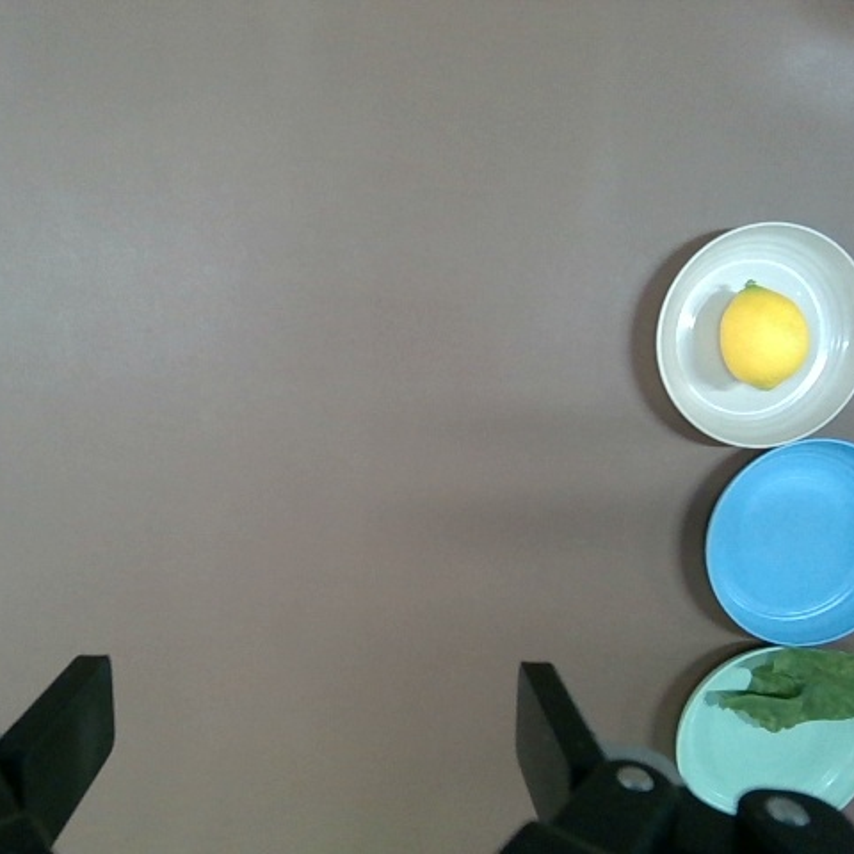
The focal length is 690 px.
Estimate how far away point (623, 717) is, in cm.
67.0
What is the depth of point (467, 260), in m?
0.607
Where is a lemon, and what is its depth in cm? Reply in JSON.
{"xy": [764, 321], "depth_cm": 55.9}
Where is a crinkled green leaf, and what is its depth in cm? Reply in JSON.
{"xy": [799, 685], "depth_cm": 66.1}
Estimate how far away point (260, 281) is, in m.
0.601
